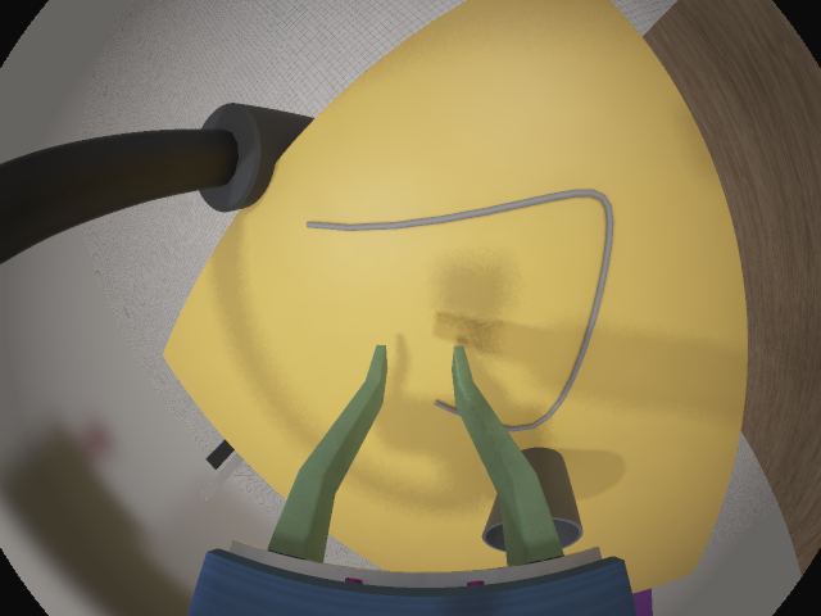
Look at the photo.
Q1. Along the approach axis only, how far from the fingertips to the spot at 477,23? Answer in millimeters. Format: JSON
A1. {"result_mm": 55}

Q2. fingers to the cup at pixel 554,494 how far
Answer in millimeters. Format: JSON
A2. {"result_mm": 145}

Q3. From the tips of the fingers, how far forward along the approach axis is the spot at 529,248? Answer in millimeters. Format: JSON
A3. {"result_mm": 31}

